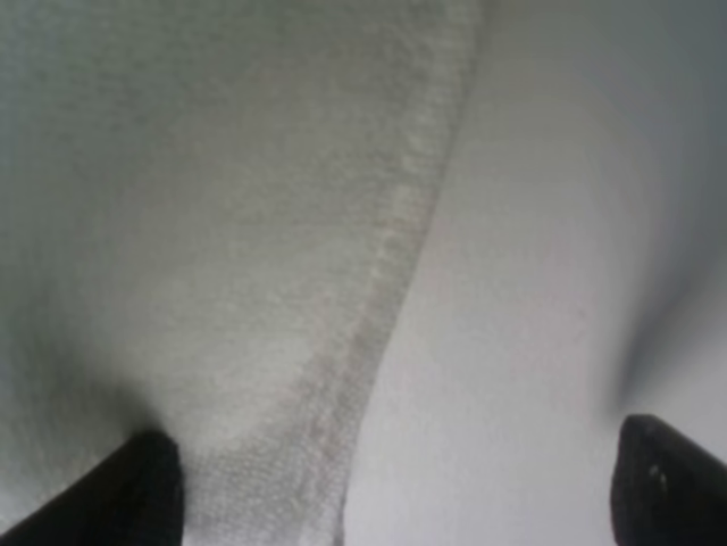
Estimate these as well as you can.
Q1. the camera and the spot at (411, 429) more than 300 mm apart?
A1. no

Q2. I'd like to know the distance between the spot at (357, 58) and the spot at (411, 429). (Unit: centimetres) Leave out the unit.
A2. 6.6

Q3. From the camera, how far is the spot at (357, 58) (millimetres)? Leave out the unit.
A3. 88

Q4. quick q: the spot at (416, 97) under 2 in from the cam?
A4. no

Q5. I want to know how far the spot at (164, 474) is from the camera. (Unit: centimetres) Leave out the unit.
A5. 11.2

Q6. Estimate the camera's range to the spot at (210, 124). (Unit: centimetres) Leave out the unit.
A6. 9.1

